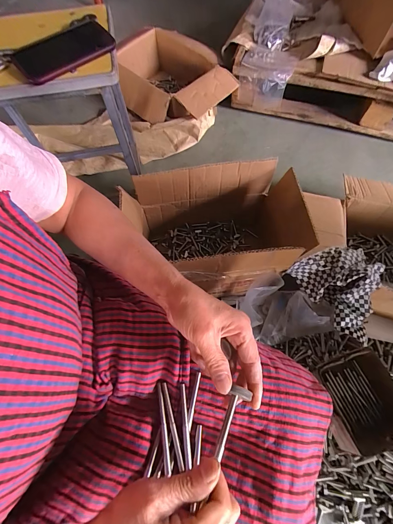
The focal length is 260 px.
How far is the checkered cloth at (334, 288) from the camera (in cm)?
58.6
